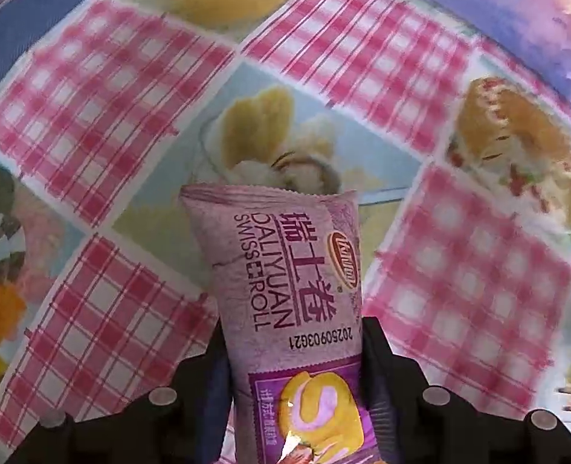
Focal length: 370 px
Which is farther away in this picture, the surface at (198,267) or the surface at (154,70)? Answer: surface at (154,70)
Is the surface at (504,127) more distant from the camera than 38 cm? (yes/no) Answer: No.
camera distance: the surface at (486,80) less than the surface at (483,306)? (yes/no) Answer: No.
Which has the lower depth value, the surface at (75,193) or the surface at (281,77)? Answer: surface at (75,193)
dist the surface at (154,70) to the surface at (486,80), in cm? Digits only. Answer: 21.6
